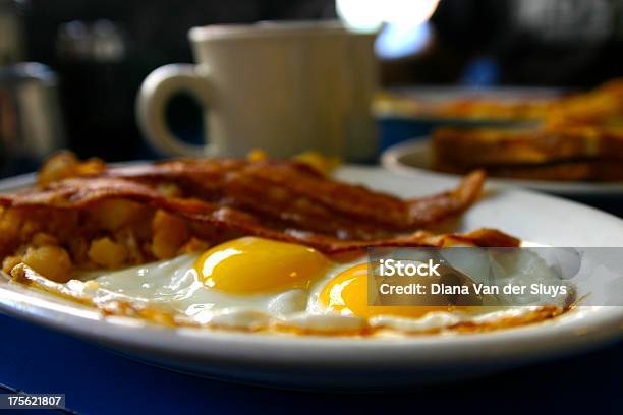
Check the length of the white coffee mug located at x=271, y=92.
=> ~0.12 m
From the camera, how far is the bacon strip located at x=305, y=195?
=> ~0.36 m
Which would the camera see as farther away: the egg white located at x=268, y=307 or the white coffee mug located at x=271, y=92?
=> the white coffee mug
how long the egg yolk located at x=260, y=265 in real life
=> ~0.04 m
